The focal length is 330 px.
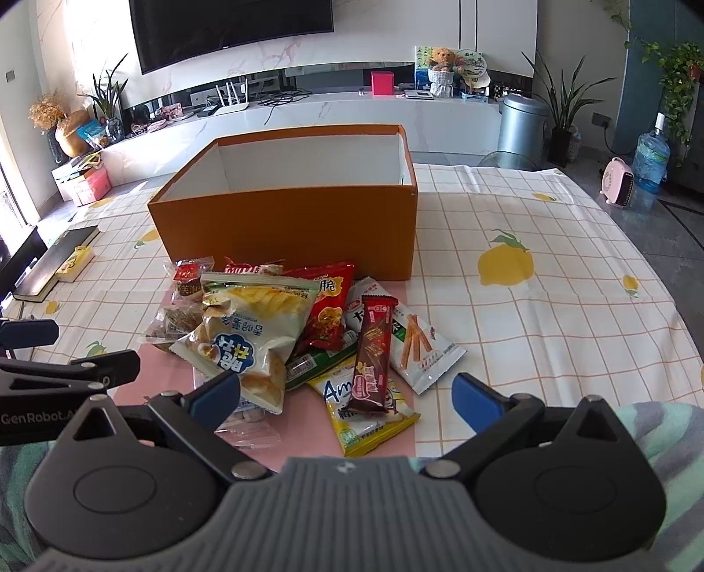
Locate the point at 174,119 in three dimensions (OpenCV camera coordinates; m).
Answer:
(-1.103, -1.121, 1.652)

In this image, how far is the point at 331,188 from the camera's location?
28.9cm

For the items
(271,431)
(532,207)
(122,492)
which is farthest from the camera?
(532,207)

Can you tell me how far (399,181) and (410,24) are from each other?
1.561 meters

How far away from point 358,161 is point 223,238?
247 mm

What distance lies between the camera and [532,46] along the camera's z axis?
4.209 feet

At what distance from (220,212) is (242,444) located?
8.76 inches

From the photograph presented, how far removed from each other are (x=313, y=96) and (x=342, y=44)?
1.167ft

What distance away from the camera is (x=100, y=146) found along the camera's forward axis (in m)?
1.548

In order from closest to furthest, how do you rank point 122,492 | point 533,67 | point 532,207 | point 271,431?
point 122,492, point 271,431, point 532,207, point 533,67

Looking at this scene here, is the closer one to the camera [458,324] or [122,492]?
[122,492]

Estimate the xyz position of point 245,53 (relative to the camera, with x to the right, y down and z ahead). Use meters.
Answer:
(-0.593, -1.391, 1.448)

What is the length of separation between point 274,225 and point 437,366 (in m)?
0.207

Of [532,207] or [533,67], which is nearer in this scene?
[532,207]

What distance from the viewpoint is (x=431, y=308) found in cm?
33.3

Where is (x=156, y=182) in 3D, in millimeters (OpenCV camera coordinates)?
(-1158, -687, 1662)

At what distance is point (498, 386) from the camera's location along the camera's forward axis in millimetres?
263

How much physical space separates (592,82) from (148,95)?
9.503 feet

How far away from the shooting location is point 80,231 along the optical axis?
1.662 ft

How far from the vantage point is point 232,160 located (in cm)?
47.8

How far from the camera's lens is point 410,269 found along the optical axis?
13.91 inches

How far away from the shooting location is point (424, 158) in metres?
1.584

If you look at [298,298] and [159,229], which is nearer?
[298,298]
